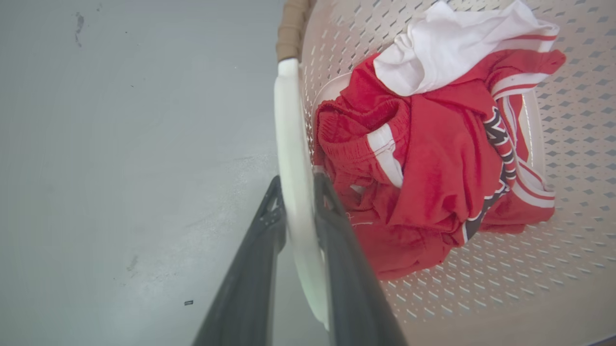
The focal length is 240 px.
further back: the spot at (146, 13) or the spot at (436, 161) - The spot at (146, 13).
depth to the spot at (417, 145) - 20 cm.
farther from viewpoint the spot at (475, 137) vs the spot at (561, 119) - The spot at (561, 119).
